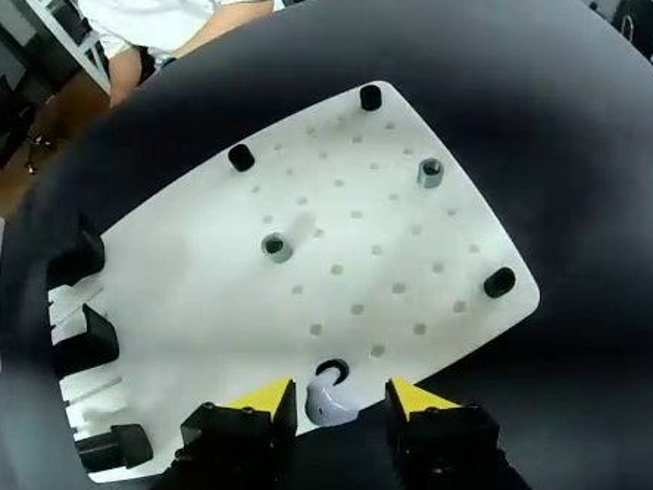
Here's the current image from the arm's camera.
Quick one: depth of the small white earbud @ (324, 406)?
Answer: 0.089 meters
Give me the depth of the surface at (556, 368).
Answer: 0.108 meters
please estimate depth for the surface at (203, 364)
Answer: 0.134 meters
